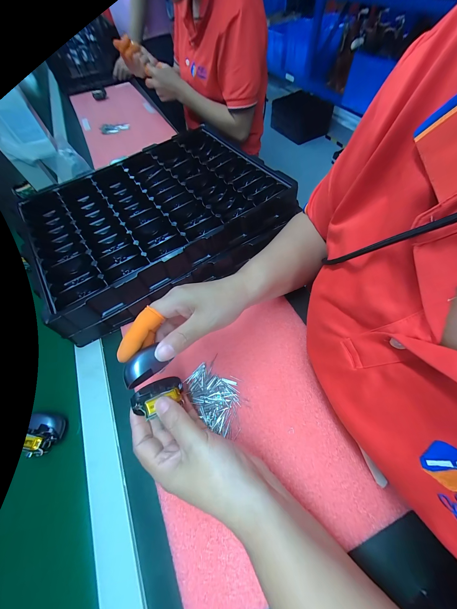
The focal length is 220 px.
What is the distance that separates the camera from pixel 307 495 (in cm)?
23.4

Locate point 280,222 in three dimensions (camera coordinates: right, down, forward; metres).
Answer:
(0.101, -0.161, 0.424)

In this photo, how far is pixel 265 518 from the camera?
0.158m

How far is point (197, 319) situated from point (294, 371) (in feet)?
0.546

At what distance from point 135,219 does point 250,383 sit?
1.140ft

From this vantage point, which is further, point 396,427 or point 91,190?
point 91,190

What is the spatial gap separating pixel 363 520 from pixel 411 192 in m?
0.307

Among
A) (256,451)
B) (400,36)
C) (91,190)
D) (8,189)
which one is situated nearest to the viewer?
(256,451)

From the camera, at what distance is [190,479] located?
0.175 m

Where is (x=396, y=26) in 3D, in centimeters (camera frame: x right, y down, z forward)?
(128.9, -213.3, 166.3)

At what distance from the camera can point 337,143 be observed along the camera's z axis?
6.645ft

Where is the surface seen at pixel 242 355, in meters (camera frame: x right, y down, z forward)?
(0.021, 0.075, 0.316)

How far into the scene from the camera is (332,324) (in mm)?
225

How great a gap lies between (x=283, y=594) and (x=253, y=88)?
39.33 inches

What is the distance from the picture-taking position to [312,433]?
0.261 metres

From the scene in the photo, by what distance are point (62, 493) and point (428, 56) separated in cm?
82.9

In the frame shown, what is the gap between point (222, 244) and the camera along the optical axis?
378 millimetres

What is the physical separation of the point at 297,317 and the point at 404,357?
0.173 metres

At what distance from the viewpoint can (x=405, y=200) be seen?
16.1 centimetres

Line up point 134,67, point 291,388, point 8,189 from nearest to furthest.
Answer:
point 291,388 < point 8,189 < point 134,67

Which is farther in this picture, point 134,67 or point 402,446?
point 134,67

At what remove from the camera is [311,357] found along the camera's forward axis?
265 millimetres

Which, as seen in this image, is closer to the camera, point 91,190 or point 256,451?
point 256,451
